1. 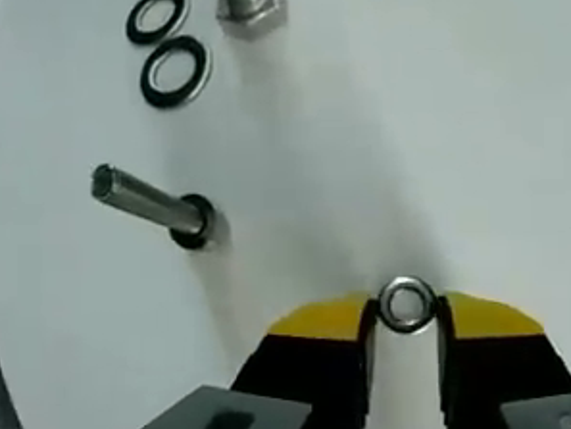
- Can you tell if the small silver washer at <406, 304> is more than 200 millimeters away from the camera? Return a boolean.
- false
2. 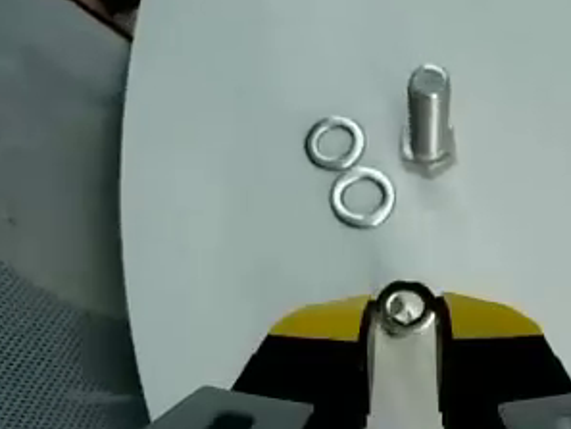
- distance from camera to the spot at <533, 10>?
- around 234 millimeters
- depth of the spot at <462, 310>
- around 95 millimeters
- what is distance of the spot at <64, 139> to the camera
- around 274 millimeters
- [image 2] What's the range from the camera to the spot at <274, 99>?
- around 266 millimeters
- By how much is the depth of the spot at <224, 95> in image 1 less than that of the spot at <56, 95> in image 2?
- 110 millimeters
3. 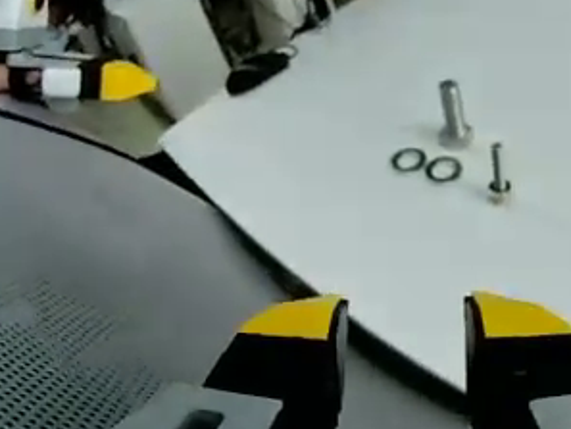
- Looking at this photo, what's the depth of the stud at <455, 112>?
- around 344 millimeters
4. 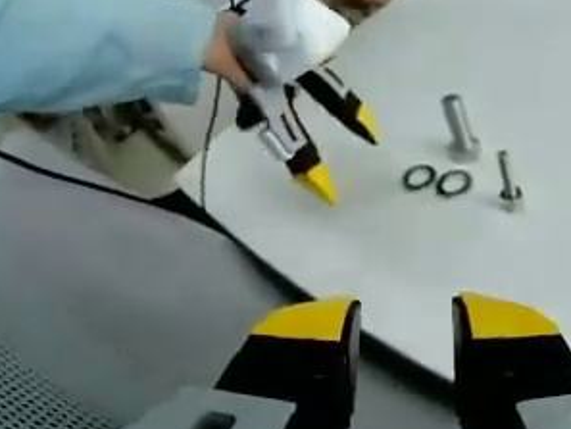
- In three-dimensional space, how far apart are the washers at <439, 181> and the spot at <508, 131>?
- around 93 millimeters
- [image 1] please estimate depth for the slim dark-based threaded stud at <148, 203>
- around 109 millimeters
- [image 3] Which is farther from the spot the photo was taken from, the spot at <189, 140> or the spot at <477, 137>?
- the spot at <189, 140>
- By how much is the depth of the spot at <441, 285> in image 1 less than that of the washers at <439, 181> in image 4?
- 239 millimeters
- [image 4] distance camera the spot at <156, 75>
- around 310 millimeters
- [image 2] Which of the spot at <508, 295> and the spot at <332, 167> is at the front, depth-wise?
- the spot at <508, 295>
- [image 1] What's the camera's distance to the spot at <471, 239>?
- around 129 millimeters
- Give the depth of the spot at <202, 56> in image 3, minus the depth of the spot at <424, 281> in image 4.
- 1926 millimeters
